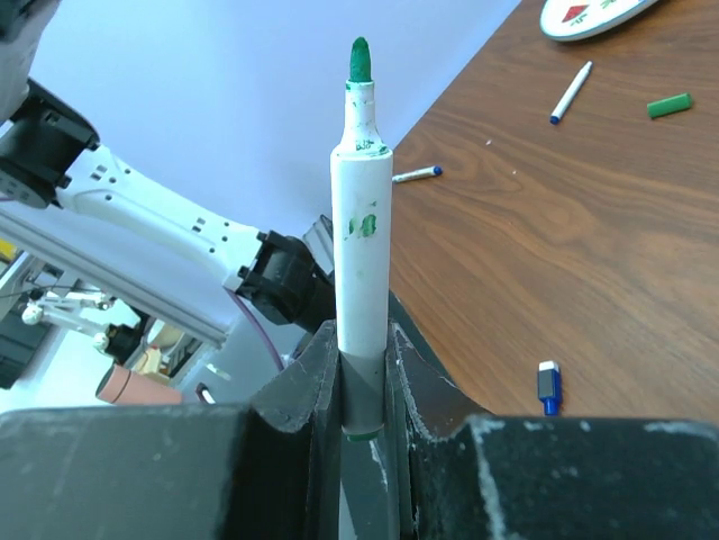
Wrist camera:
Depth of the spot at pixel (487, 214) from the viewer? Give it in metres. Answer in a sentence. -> The range from the camera to the spot at pixel (487, 214) is 0.485 m.
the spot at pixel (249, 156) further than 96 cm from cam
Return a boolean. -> false
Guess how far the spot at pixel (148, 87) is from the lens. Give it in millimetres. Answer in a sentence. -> Relative to the camera, the spot at pixel (148, 87) sits at a depth of 637 mm.
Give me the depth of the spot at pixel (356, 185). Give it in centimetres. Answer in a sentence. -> The z-distance from the camera to the spot at pixel (356, 185) is 9.2 cm.
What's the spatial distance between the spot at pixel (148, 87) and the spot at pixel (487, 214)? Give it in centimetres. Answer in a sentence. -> Going straight from the spot at pixel (148, 87) to the spot at pixel (487, 214) covers 51.8 cm.
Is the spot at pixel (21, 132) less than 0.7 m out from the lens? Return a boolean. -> true
